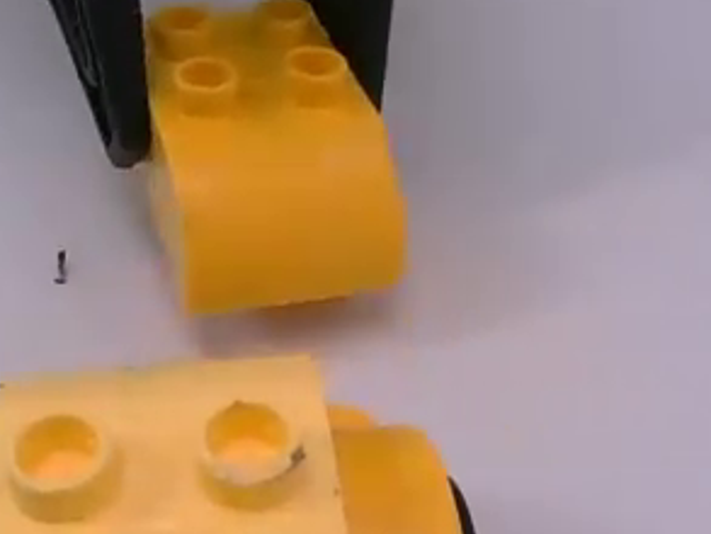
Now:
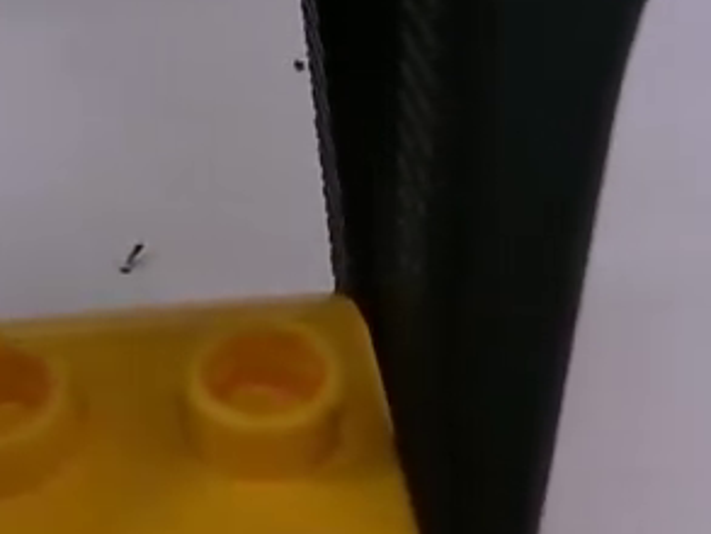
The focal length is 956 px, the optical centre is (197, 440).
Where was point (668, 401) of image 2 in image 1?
[613, 370]
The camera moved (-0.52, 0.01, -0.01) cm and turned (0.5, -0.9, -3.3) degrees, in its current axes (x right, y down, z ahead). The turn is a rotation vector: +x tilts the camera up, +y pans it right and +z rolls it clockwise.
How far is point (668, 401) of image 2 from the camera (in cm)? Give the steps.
Same point in image 1: (613, 370)
Lens distortion: small
With the camera's turn undone = (613, 370) rotated by (-0.5, 0.9, 3.3) degrees = (634, 403)
Parallax in x = 634 - 668 = -34 px
Pixels from centre = 634 - 197 = 437 px
Depth = (focal length * move right - pixels from centre * move ahead) / parallax = (956 * (-0.52) - 437 * (-0.01)) / (-34) = (-497.12 - (-4.37)) / (-34) = -492.75 / (-34) = 14.5 cm
